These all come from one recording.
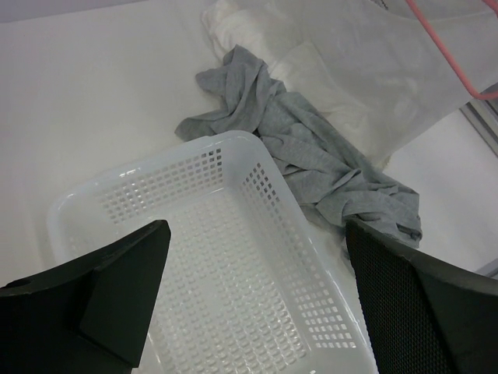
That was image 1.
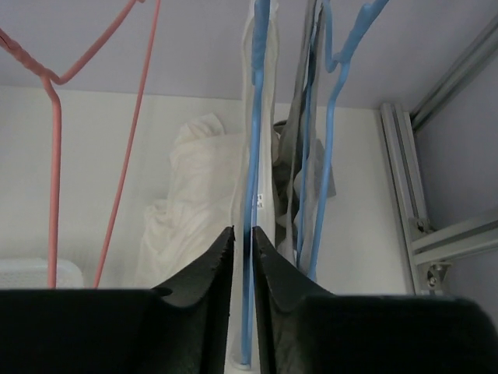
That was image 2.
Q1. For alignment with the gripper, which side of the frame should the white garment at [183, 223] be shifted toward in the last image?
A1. Right.

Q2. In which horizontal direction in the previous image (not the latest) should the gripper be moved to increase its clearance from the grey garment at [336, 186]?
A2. Left.

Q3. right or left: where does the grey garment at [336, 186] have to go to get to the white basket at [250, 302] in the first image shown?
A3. Left.

